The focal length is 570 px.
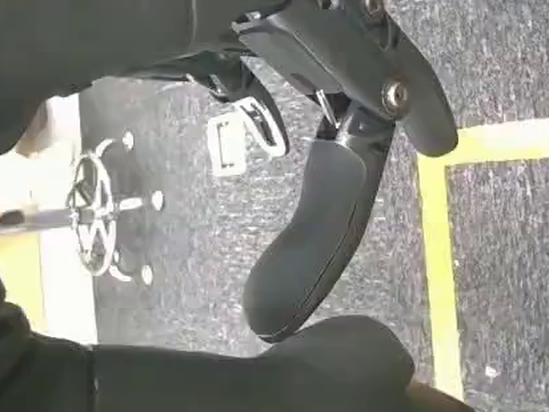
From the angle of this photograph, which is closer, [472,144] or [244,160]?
[472,144]

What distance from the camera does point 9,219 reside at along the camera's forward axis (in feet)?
4.346

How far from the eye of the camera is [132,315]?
57.67 inches

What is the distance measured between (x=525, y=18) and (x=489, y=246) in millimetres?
259

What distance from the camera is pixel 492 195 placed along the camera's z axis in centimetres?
62.8

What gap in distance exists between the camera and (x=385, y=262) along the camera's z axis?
78.3 centimetres

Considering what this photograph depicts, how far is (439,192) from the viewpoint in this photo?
692 mm

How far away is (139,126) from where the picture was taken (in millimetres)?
1328

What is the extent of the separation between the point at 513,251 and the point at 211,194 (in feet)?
2.156

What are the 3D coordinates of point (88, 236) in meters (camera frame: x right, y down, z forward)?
(-0.435, 0.071, 1.454)

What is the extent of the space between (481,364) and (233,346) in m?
0.584

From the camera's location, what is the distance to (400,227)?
75.2cm

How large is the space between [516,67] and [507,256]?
214mm

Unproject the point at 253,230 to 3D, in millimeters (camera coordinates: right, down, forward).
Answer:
(-33, 42, 1051)

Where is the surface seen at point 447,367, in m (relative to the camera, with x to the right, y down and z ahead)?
(0.224, 0.210, 0.722)

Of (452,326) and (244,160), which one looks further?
(244,160)

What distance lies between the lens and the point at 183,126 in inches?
46.74

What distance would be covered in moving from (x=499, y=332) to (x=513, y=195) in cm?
16.7

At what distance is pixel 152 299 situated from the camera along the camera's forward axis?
1.375m

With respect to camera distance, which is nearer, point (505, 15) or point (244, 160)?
point (505, 15)

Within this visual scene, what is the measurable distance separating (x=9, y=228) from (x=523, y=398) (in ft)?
3.637
